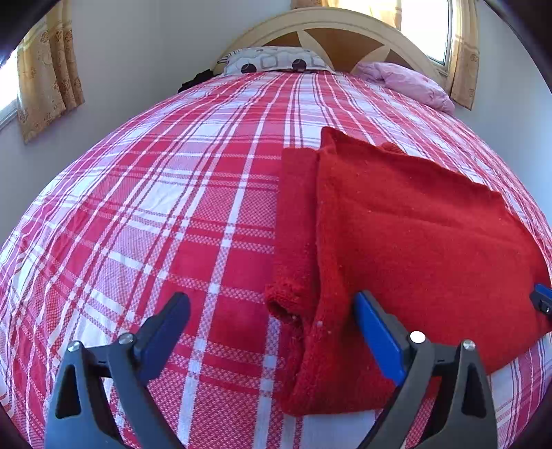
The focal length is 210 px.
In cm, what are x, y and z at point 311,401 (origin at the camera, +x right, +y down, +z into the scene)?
(2.0, 8.0, 7.7)

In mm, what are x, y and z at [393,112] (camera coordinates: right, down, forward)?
(353, -352, 450)

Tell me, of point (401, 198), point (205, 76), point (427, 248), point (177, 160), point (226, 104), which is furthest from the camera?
point (205, 76)

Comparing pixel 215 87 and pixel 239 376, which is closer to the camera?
pixel 239 376

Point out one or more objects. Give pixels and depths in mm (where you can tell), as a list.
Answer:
- patterned pillow (272, 60): 814 mm
- red knitted sweater (414, 241): 130 mm
- wooden headboard (345, 31)
- pink pillow (407, 80): 712 mm

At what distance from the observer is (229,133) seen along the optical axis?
28.2 cm

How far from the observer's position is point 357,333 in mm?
94

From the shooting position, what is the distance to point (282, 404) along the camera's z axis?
8.2 centimetres

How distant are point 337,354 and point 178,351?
0.288 feet

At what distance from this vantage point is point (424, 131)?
1.221 ft

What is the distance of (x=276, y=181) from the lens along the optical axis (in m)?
0.20

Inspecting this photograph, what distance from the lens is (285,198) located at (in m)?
0.16

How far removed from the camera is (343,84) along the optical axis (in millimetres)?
671

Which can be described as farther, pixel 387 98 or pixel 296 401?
pixel 387 98

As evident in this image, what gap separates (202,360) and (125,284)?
0.269ft

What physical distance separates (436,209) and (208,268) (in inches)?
8.29

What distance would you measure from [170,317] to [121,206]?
6.47 inches

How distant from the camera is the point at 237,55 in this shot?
2.708 ft
